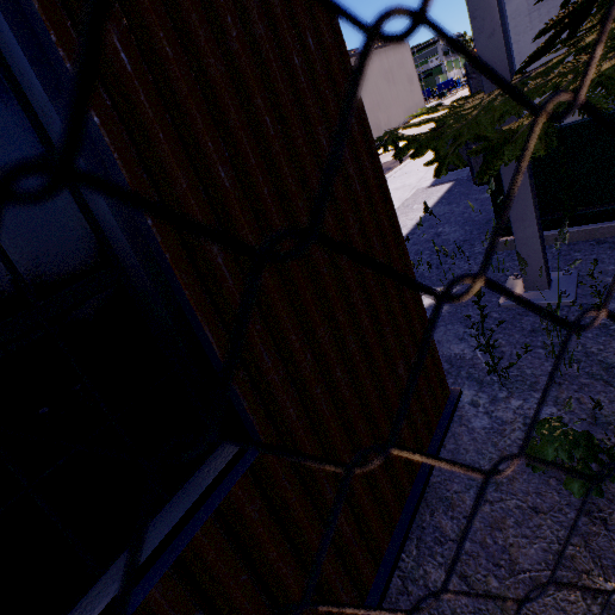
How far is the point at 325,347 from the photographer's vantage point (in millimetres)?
1649

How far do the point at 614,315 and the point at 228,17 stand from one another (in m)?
1.56

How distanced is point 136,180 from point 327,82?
1.18m

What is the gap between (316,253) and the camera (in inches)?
64.2

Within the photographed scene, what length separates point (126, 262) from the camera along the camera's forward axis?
3.60ft

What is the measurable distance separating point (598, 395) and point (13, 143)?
9.93ft

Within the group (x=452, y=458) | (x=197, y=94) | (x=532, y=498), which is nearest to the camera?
(x=197, y=94)

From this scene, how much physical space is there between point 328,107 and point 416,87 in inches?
623

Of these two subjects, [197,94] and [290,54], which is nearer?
[197,94]

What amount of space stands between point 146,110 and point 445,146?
2000mm

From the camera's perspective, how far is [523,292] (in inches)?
133

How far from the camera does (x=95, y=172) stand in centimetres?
98

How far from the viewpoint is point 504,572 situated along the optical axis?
1770 millimetres

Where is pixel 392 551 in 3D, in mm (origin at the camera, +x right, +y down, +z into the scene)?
(406, 1179, 1935)

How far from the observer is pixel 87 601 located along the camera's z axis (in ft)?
3.25

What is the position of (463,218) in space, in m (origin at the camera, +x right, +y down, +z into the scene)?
(2.31, -1.35, 5.82)

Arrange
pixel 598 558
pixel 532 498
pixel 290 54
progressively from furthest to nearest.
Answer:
pixel 532 498 → pixel 598 558 → pixel 290 54

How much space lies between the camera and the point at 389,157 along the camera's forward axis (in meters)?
18.1

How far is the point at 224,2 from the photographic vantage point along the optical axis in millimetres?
1287

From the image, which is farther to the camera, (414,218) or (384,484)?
(414,218)

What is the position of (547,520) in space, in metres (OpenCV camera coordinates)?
(1.11, 0.99, 1.90)

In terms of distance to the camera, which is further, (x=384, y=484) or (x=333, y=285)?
(x=384, y=484)

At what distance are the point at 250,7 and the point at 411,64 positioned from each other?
16.2 m
